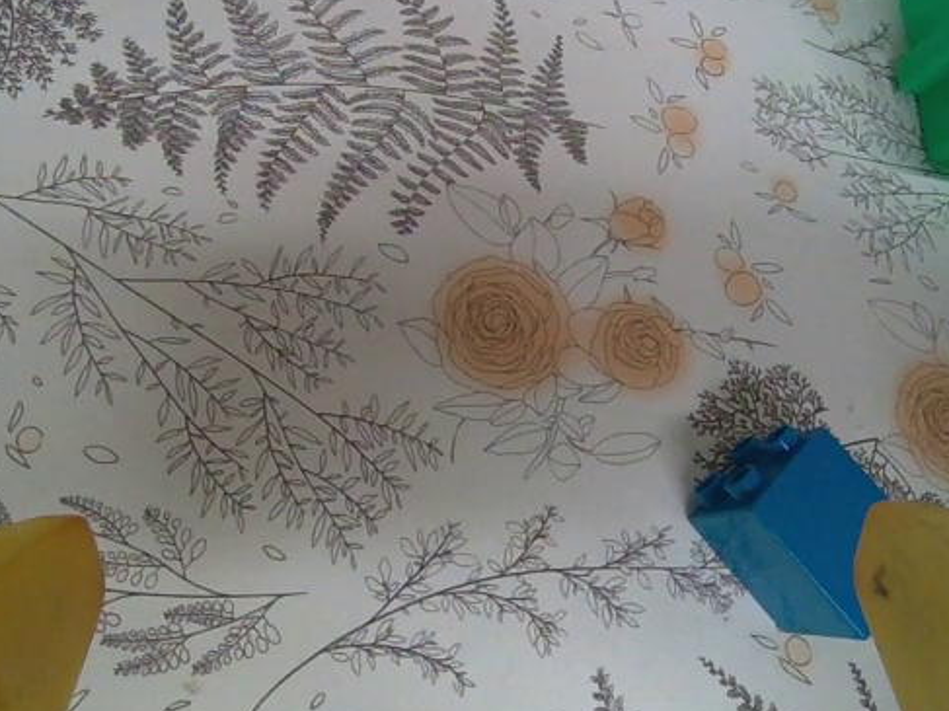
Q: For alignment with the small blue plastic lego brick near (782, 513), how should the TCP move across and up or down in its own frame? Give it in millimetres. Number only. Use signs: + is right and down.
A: 74, 58
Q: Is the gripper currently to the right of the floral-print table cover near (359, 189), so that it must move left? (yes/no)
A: yes
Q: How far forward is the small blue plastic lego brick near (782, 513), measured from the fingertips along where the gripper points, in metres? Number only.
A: 0.067
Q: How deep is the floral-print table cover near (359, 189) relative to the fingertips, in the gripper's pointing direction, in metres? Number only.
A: 0.140
